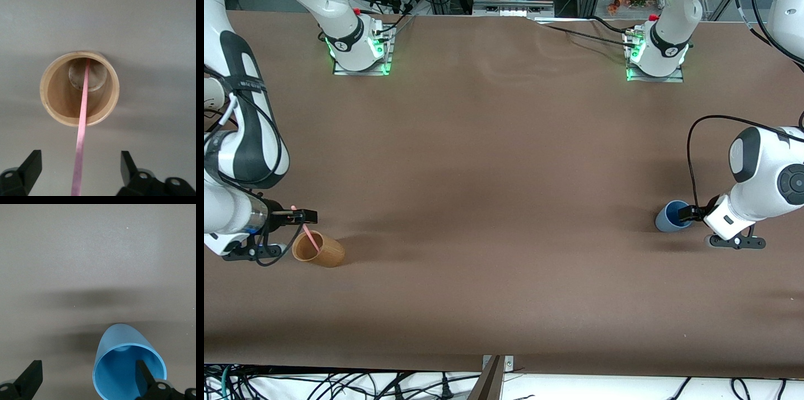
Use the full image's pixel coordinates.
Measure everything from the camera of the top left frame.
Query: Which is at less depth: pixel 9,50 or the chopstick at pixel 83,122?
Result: the chopstick at pixel 83,122
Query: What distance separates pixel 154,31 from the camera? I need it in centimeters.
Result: approx. 26.1 cm
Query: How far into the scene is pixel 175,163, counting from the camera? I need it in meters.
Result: approx. 0.343 m
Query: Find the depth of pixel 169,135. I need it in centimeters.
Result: approx. 32.2 cm
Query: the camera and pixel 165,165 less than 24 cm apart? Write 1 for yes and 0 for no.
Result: 0
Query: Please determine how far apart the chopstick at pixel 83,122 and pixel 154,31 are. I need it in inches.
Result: approx. 7.7 in
